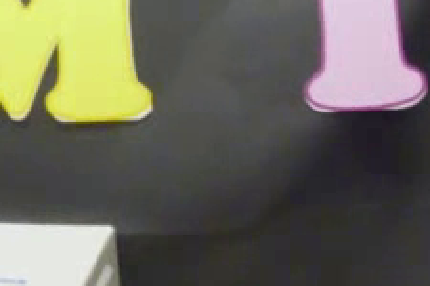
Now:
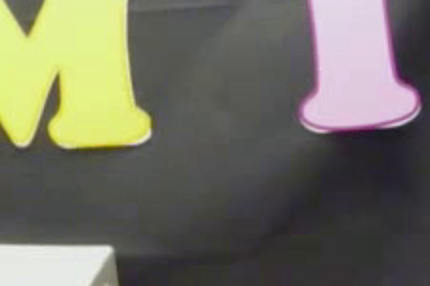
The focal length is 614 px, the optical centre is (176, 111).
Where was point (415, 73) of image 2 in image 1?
[422, 56]
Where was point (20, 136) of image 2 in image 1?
[16, 109]
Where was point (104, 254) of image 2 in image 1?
[104, 235]
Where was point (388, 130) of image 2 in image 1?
[393, 112]
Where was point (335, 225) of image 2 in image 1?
[335, 207]
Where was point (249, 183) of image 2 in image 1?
[250, 163]
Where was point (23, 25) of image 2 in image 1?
out of view
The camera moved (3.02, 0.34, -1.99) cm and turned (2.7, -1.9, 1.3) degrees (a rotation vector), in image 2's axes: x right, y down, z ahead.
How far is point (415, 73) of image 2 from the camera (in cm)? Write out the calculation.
Same point in image 1: (422, 56)
Lens distortion: too large to triangulate
Depth by eye ≈ 80.4 cm
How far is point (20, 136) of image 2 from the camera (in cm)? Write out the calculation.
Same point in image 1: (16, 109)
Lens distortion: small
Corrected for the turn = (16, 109) rotated by (-2.7, 1.9, -1.3) degrees = (38, 141)
Disparity in x = 38 - 20 = 18 px
Pixels from centre = 38 - 176 = -138 px
Depth = (focal length * move right - pixels from centre * move ahead) / disparity = (614 * 3.02 - (-138) * (-1.99)) / 18 = (1854.28 - 274.62) / 18 = 1579.66 / 18 = 87.8 cm
